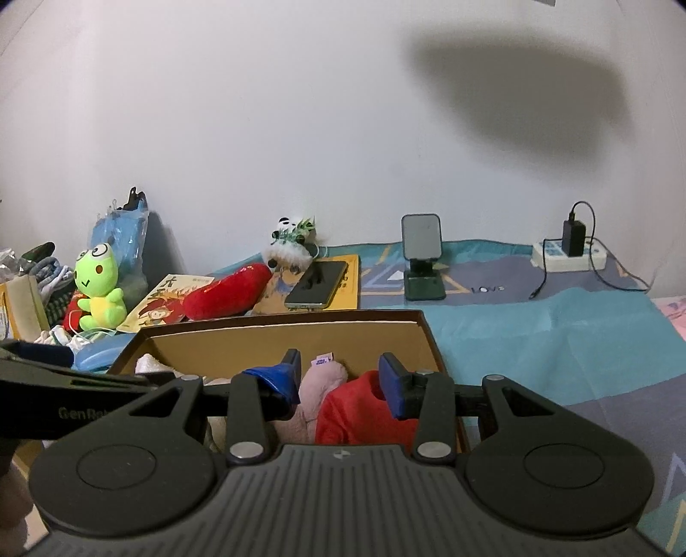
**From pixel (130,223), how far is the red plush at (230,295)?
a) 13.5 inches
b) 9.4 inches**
a

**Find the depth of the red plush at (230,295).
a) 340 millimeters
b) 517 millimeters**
b

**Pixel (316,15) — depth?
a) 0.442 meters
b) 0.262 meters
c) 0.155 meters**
a

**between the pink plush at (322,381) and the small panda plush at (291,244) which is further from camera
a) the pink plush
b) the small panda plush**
b

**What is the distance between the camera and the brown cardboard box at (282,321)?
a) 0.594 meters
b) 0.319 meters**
b

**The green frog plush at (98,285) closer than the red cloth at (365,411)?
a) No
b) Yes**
a

